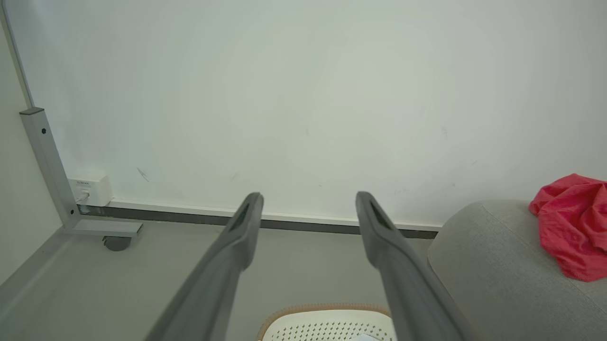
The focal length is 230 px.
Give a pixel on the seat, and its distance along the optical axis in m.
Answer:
[489,264], 0.482 m

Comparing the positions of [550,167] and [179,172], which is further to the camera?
[550,167]

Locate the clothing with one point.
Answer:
(574, 223)

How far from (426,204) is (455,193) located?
0.113 meters

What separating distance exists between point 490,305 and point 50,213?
1016 millimetres

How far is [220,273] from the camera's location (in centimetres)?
7.0

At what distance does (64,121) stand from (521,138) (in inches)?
53.56

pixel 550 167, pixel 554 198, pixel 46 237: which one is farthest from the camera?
pixel 550 167

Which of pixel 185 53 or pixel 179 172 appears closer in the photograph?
pixel 185 53

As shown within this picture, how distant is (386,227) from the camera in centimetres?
8.5

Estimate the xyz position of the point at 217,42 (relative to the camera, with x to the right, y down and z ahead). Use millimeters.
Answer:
(-201, -325, 534)

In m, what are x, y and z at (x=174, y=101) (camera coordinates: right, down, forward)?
(-0.332, -0.205, 0.587)

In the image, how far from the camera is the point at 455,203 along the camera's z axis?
0.853m

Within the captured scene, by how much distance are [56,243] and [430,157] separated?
111.2 centimetres

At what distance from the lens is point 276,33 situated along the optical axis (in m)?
0.537

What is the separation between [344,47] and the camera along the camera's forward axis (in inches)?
22.20

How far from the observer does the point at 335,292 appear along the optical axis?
2.123 ft

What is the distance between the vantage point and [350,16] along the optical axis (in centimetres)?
53.2

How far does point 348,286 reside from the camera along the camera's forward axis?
67.1 cm
